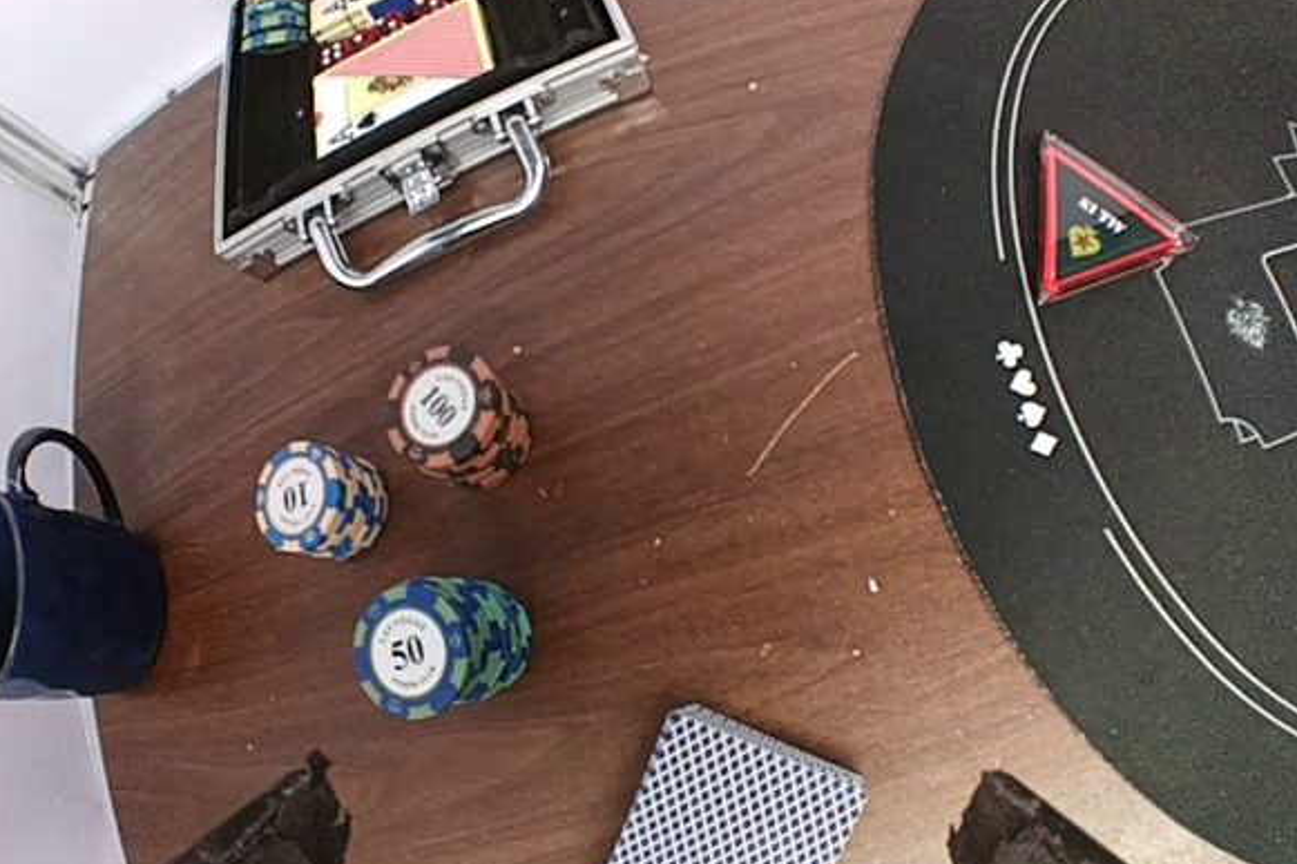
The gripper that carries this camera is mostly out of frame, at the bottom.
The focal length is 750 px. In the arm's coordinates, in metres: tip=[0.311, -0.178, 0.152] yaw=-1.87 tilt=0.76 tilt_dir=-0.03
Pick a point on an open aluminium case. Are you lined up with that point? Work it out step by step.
Open aluminium case: pixel (554, 94)
Spot straight below the gripper: (749, 740)
Gap right in the image ≈ -0.066 m
Gap up in the image ≈ 0.236 m
Image right, in the arm's axes = (cos(yaw), sin(yaw)) = (cos(-1.87), sin(-1.87)) = (-0.295, -0.956)
Image up, in the arm's axes = (-sin(yaw), cos(yaw)) = (0.956, -0.295)
Move = gap right × image right + gap up × image up = -0.066 × (-0.295, -0.956) + 0.236 × (0.956, -0.295) = (0.245, -0.007) m
Target = tip + move = (0.311, -0.178) + (0.245, -0.007) = (0.556, -0.185) m
Length of the move = √(0.245² + (-0.007)²) = 0.245 m
Lined up (within 0.02 m)? 0.245 ≥ 0.02, so no
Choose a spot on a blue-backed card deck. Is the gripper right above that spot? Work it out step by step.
Blue-backed card deck: pixel (726, 836)
Spot straight below the gripper: (749, 740)
Gap right in the image ≈ -0.006 m
Gap up in the image ≈ -0.030 m
Image right, in the arm's axes = (cos(yaw), sin(yaw)) = (cos(-1.87), sin(-1.87)) = (-0.295, -0.956)
Image up, in the arm's axes = (-sin(yaw), cos(yaw)) = (0.956, -0.295)
Move = gap right × image right + gap up × image up = -0.006 × (-0.295, -0.956) + (-0.030) × (0.956, -0.295) = (-0.027, 0.015) m
Target = tip + move = (0.311, -0.178) + (-0.027, 0.015) = (0.284, -0.163) m
Length of the move = √((-0.027)² + 0.015²) = 0.031 m
Lined up (within 0.02 m)? 0.031 ≥ 0.02, so no
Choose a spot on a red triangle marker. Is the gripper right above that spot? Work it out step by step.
Red triangle marker: pixel (1101, 219)
Spot straight below the gripper: (749, 740)
Gap right in the image ≈ 0.135 m
Gap up in the image ≈ 0.165 m
Image right, in the arm's axes = (cos(yaw), sin(yaw)) = (cos(-1.87), sin(-1.87)) = (-0.295, -0.956)
Image up, in the arm's axes = (-sin(yaw), cos(yaw)) = (0.956, -0.295)
Move = gap right × image right + gap up × image up = 0.135 × (-0.295, -0.956) + 0.165 × (0.956, -0.295) = (0.118, -0.178) m
Target = tip + move = (0.311, -0.178) + (0.118, -0.178) = (0.429, -0.356) m
Length of the move = √(0.118² + (-0.178)²) = 0.214 m
Lined up (within 0.02 m)? 0.214 ≥ 0.02, so no
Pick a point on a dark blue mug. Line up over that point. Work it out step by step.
Dark blue mug: pixel (41, 594)
Spot straight below the gripper: (749, 740)
Gap right in the image ≈ -0.257 m
Gap up in the image ≈ 0.030 m
Image right, in the arm's axes = (cos(yaw), sin(yaw)) = (cos(-1.87), sin(-1.87)) = (-0.295, -0.956)
Image up, in the arm's axes = (-sin(yaw), cos(yaw)) = (0.956, -0.295)
Move = gap right × image right + gap up × image up = -0.257 × (-0.295, -0.956) + 0.030 × (0.956, -0.295) = (0.104, 0.237) m
Target = tip + move = (0.311, -0.178) + (0.104, 0.237) = (0.415, 0.059) m
Length of the move = √(0.104² + 0.237²) = 0.259 m
Already lined up (within 0.02 m)? 0.259 ≥ 0.02, so no
